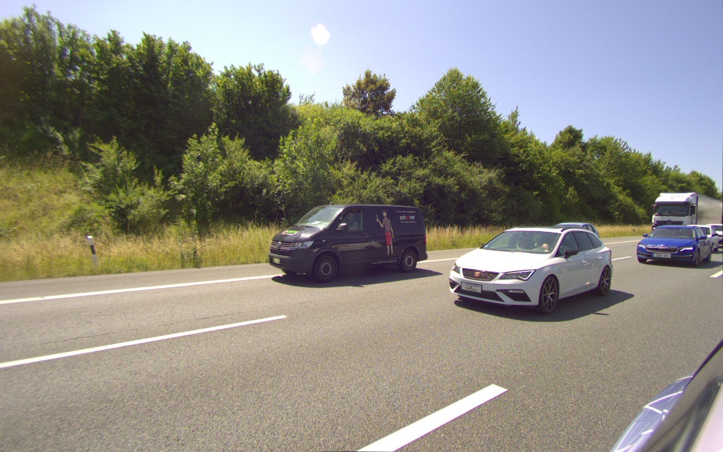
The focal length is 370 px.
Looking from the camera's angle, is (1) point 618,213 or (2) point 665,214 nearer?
(2) point 665,214

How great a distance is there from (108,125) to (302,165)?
11.3 m

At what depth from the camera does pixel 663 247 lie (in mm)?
13712

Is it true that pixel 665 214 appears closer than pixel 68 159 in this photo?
No

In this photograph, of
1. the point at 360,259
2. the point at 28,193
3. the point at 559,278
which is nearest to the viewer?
the point at 559,278

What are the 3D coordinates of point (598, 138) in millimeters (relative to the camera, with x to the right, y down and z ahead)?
(41240, -13728, 63795)

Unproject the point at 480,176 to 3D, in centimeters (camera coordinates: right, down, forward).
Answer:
(925, -324, 2801)

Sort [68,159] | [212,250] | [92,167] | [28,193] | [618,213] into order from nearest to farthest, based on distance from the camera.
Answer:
1. [212,250]
2. [28,193]
3. [92,167]
4. [68,159]
5. [618,213]

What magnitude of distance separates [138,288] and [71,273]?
135 inches

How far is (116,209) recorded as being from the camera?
1462 cm

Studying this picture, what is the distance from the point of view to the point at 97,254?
11.0m

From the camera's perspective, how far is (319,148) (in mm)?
19539

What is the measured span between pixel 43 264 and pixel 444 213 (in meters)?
21.5

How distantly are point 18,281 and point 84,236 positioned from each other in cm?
435

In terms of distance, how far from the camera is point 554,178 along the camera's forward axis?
35.5m

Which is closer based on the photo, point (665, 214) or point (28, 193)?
point (28, 193)

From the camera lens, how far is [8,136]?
55.0 feet

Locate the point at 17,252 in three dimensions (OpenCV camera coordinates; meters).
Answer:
(-9.03, 0.78, 9.96)

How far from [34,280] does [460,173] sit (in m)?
24.5

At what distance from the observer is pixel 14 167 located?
1583 cm

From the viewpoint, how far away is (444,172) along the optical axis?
2731 cm

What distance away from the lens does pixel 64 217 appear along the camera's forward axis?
13.3 metres

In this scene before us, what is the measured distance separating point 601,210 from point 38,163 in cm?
5752
